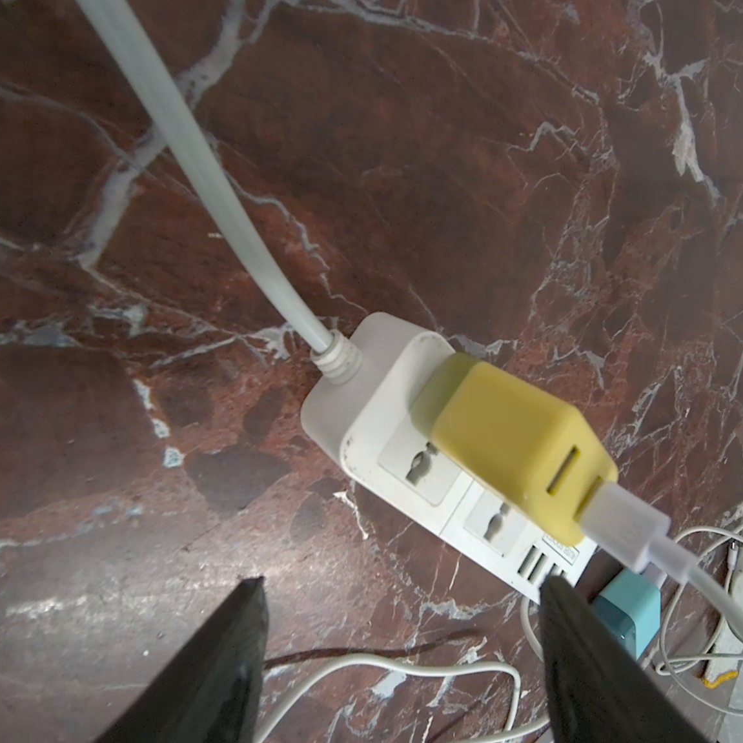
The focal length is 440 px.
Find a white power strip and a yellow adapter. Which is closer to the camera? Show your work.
White power strip: pixel (355, 416), depth ≈ 12.5 cm
Yellow adapter: pixel (518, 437), depth ≈ 10.3 cm
Comparison: 10.3 < 12.5
Answer: yellow adapter
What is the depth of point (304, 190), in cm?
13.3
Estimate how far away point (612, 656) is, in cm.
7.0
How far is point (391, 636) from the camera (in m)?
0.196
